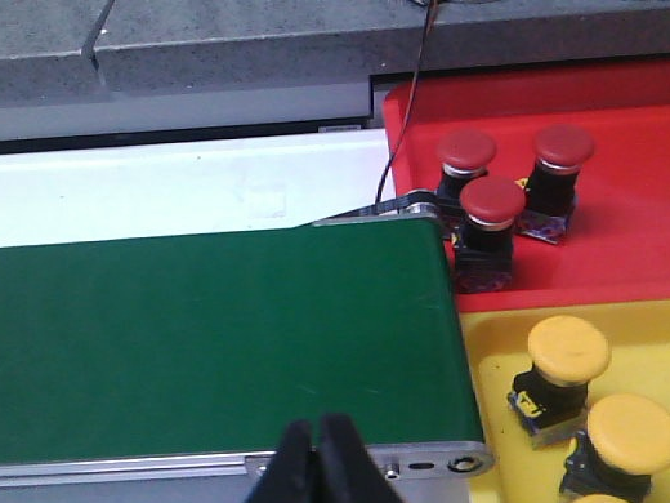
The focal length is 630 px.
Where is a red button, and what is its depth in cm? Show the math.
Location: (561, 145)
Edges: (534, 145), (594, 145)
Size in pixels = 594 - 534 = 60 px
Actual size ≈ 3.6 cm
Depth = focal length · actual size / size in pixels = 630 · 3.6 / 60 = 37.8 cm
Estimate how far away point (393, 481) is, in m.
0.352
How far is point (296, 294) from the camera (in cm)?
35.4
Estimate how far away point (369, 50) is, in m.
0.499
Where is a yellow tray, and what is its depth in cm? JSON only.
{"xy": [669, 345], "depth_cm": 39.1}
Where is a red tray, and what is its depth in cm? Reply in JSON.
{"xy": [648, 226], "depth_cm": 45.5}
